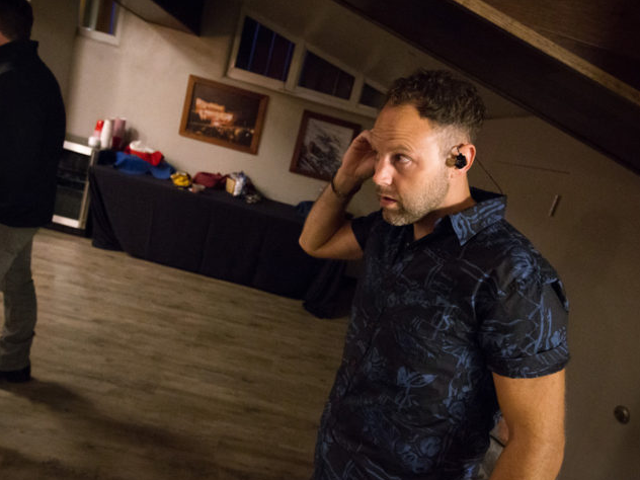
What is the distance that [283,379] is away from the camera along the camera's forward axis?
2.93 meters

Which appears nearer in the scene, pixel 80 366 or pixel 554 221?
pixel 554 221

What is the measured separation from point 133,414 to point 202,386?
476 mm

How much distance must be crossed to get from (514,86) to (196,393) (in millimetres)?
2265

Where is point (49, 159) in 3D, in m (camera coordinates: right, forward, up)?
(-1.22, 1.85, 0.36)

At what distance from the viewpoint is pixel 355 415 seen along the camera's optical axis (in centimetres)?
103

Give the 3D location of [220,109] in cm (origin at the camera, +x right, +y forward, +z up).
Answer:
(-118, 497, 153)

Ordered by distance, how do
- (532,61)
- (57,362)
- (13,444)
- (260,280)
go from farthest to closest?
(260,280) > (57,362) > (13,444) > (532,61)

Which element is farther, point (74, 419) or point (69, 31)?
point (69, 31)

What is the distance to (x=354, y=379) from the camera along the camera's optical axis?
3.47ft

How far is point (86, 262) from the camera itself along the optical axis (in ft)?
12.8

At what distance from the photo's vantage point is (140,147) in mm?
4750

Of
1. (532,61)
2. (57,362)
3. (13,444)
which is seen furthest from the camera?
(57,362)

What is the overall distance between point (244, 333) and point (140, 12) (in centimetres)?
338

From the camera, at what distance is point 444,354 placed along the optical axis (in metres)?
0.91

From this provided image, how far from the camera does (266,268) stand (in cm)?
434

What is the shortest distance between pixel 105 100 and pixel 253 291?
2.88 m

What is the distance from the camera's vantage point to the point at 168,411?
2.30m

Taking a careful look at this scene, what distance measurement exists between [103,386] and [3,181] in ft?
4.22

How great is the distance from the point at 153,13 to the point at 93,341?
125 inches

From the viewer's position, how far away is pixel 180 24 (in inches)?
168

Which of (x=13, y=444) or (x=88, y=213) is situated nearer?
(x=13, y=444)

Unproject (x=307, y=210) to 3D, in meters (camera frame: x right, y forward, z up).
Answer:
(-0.15, 4.79, 0.33)
